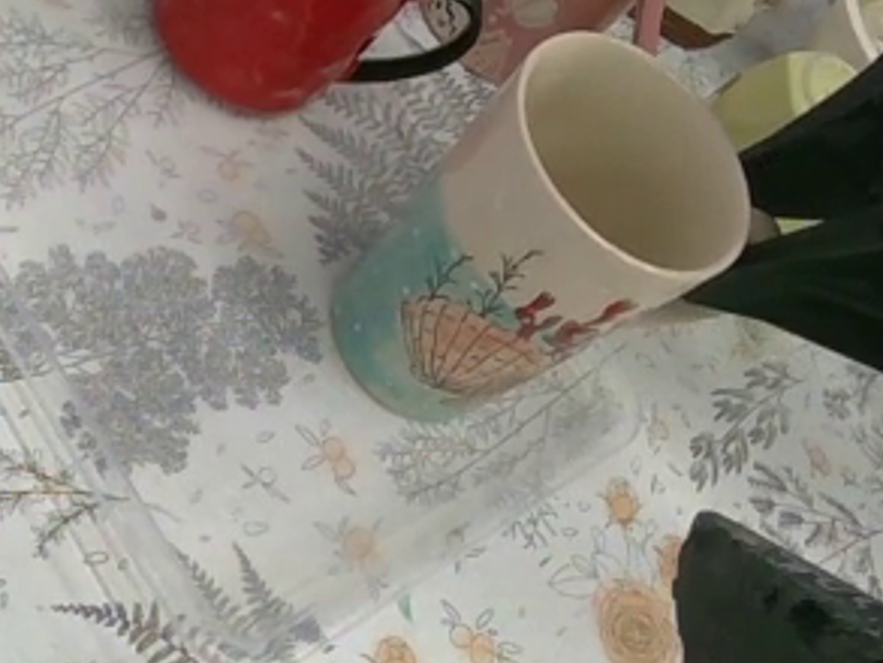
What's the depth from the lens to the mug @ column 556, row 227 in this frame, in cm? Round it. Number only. 39
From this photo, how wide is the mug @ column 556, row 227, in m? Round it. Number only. 0.08
